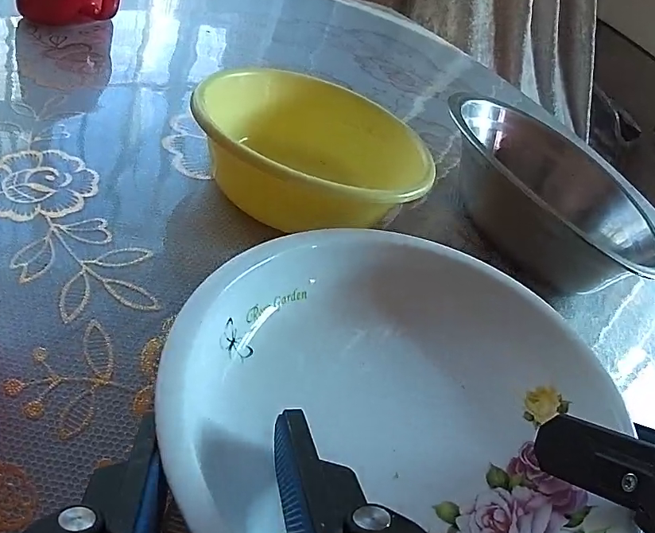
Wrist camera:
**Question:** What is the true 3D distance from the spot at pixel (x=109, y=410) to the white plate at (x=385, y=369)?
[a] 2.0 inches
[b] 3.5 inches
**Answer:** [b] 3.5 inches

**Question:** From the camera, how far is the white plate at (x=385, y=369)?
[a] 6.4 inches
[b] 3.2 inches
**Answer:** [a] 6.4 inches

**Question:** So how far away from us is the tabletop at (x=35, y=250) in this picture?
[a] 27.6 inches
[b] 13.2 inches
[c] 6.3 inches
[d] 57.9 inches
**Answer:** [c] 6.3 inches

**Question:** depth of the spot at pixel (x=1, y=222)
[a] 12.6 inches
[b] 6.4 inches
[c] 25.0 inches
**Answer:** [b] 6.4 inches

**Question:** Depth reading at the spot at pixel (x=302, y=12)?
[a] 12.1 inches
[b] 3.5 inches
[c] 22.3 inches
[d] 6.5 inches
**Answer:** [c] 22.3 inches

**Question:** distance the spot at pixel (x=366, y=324) and the spot at pixel (x=320, y=170)
[a] 9.6 inches
[b] 19.8 inches
[c] 4.7 inches
**Answer:** [c] 4.7 inches

**Question:** The spot at pixel (x=550, y=28) and the spot at pixel (x=109, y=410): which is further from the camera?
[a] the spot at pixel (x=550, y=28)
[b] the spot at pixel (x=109, y=410)
**Answer:** [a] the spot at pixel (x=550, y=28)

**Question:** What distance is the spot at pixel (x=141, y=206) from the camera at?
[a] 7.8 inches
[b] 14.5 inches
**Answer:** [a] 7.8 inches

